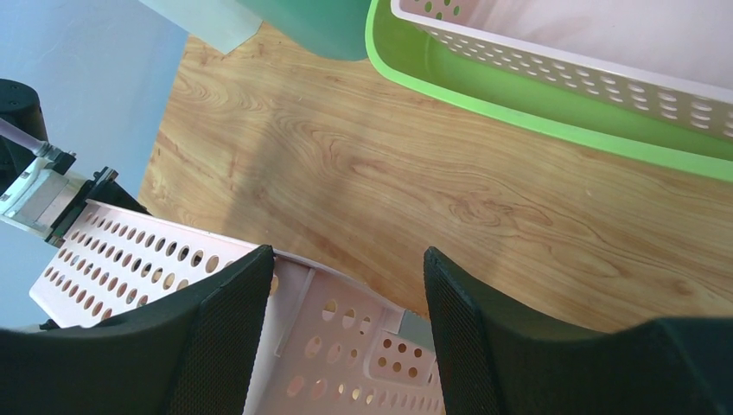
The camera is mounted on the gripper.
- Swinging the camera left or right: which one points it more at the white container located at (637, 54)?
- right
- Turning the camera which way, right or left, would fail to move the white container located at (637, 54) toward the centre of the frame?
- left
